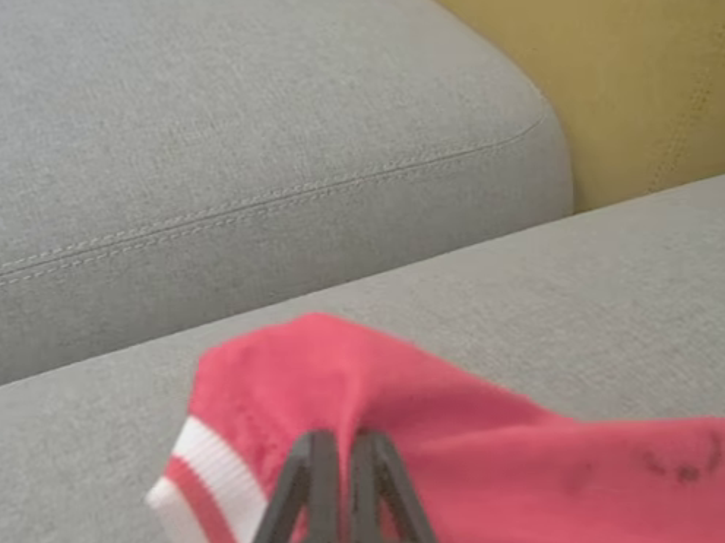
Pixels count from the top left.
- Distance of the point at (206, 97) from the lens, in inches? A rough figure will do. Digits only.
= 18
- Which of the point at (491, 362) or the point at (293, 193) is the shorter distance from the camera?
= point at (491, 362)
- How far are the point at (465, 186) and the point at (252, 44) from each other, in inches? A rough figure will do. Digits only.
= 7
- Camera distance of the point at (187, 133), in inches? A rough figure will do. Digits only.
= 17
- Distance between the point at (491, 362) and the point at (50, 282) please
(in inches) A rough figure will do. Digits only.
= 9
